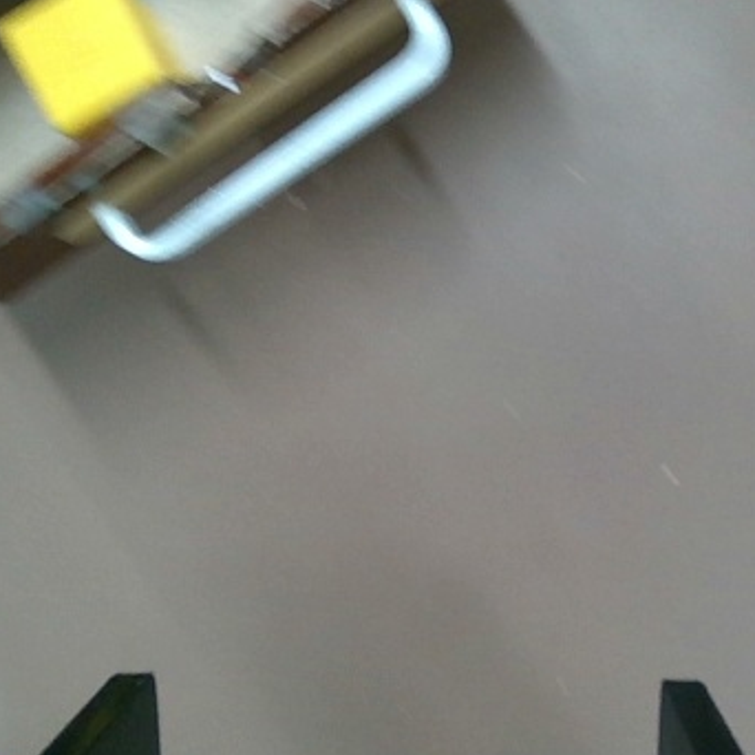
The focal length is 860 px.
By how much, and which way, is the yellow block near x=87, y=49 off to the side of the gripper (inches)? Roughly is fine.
left 6 inches
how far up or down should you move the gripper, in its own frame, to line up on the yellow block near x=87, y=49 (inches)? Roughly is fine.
up 7 inches
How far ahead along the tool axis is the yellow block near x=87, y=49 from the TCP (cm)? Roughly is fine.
21 centimeters
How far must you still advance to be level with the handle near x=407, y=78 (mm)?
223 millimeters
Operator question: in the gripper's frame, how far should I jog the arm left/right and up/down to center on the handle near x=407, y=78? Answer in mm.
left 16 millimeters / up 169 millimeters
